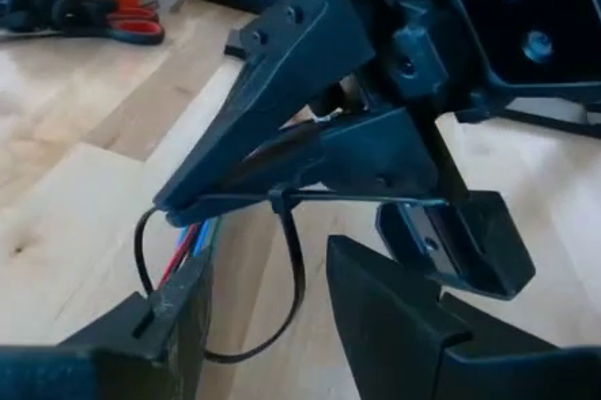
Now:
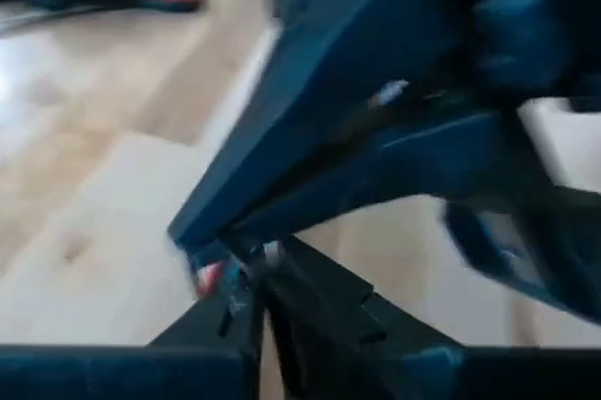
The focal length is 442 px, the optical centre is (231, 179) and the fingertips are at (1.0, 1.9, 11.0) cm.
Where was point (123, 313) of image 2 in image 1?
[64, 301]
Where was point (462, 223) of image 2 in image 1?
[387, 221]
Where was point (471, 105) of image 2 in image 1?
[391, 107]
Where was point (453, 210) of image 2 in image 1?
[382, 209]
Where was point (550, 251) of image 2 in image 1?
[459, 241]
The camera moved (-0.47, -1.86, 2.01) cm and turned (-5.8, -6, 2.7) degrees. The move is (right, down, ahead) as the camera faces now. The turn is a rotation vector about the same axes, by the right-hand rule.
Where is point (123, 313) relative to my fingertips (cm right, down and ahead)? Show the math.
Same point in image 1: (64, 301)
Lens distortion: small
With the camera's turn undone = (64, 301) rotated by (5.8, 6, -2.7) degrees = (123, 257)
Parallax in y = 257 − 313 = -56 px
Pixels from centre = 257 − 179 = 78 px
Depth = (focal length × move down − pixels from centre × move ahead) / parallax = (442 × (-1.86) − 78 × 2.01) / (-56) = (-822.12 − 156.78) / (-56) = -978.9 / (-56) = 17.5 cm
Right of the camera = (x − centre x) × depth / focal length = (123 − 231) × 17.5 / 442 = -4.3 cm
Down from the camera = (y − centre y) × depth / focal length = (313 − 179) × 17.5 / 442 = 5.3 cm
Offset = (right, down, depth) − fingertips = (-4.3, 5.3, 17.5) − (1.0, 1.9, 11.0) = (-5.3, 3.4, 6.5) cm
Between the fingers? no
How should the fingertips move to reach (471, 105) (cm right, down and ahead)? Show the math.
Same point in image 1: (391, 107)
Lens distortion: small
With the camera's turn undone = (391, 107) rotated by (5.8, 6, -2.7) degrees = (445, 46)
Parallax in y = 46 − 105 = -59 px
Pixels from centre = 46 − 179 = -133 px
Depth = (focal length × move down − pixels from centre × move ahead) / parallax = (442 × (-1.86) − (-133) × 2.01) / (-59) = (-822.12 − (-267.33)) / (-59) = -554.79 / (-59) = 9.4 cm
Right of the camera = (x − centre x) × depth / focal length = (471 − 231) × 9.4 / 442 = 5.1 cm
Down from the camera = (y − centre y) × depth / focal length = (105 − 179) × 9.4 / 442 = -1.6 cm
Offset = (right, down, depth) − fingertips = (5.1, -1.6, 9.4) − (1.0, 1.9, 11.0) = (4.1, -3.5, -1.6) cm
Between the fingers? no
